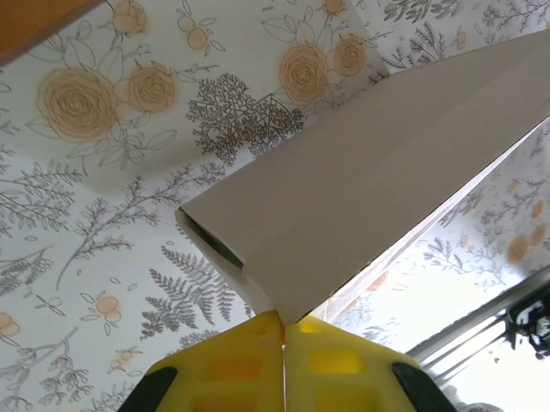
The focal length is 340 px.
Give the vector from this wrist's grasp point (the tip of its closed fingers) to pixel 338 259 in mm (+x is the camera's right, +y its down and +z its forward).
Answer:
(15, -20, -3)

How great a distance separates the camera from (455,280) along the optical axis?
375mm

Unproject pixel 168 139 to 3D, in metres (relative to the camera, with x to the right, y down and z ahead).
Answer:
(-0.071, -0.043, 0.215)

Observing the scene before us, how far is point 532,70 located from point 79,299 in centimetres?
27.2

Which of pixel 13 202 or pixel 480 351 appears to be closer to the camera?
pixel 13 202

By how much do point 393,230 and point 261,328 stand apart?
45mm

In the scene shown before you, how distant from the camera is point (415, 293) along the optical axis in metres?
0.352

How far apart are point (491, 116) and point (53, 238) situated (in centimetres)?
23.4

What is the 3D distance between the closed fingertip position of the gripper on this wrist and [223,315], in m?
0.182

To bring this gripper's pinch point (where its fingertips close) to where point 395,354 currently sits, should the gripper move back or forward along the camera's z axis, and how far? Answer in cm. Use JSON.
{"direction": "back", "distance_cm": 2.7}

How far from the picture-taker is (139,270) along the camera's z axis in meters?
0.227

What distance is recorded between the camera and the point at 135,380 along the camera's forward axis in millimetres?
246

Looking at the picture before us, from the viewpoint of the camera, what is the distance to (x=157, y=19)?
0.196 m

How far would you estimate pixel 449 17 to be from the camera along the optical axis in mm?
283

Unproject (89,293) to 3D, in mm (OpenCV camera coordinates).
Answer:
(-123, 57, 217)

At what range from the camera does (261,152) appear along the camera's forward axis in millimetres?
244

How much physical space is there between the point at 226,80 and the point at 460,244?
301 millimetres

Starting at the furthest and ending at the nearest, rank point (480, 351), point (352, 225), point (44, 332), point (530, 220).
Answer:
point (480, 351) > point (530, 220) > point (44, 332) > point (352, 225)

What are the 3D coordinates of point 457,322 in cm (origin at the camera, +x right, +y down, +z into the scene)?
(21.7, 14.0, 40.1)

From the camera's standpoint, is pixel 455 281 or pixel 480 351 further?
pixel 480 351

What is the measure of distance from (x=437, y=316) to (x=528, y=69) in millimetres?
314

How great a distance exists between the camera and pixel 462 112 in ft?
0.406

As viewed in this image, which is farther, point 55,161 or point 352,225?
point 55,161

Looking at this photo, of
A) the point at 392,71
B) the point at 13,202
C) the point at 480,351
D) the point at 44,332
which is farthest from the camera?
the point at 480,351

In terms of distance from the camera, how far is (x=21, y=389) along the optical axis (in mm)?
215

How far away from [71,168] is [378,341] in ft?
1.040

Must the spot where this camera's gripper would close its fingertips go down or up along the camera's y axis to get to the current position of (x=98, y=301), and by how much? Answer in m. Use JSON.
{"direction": "down", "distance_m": 0.029}
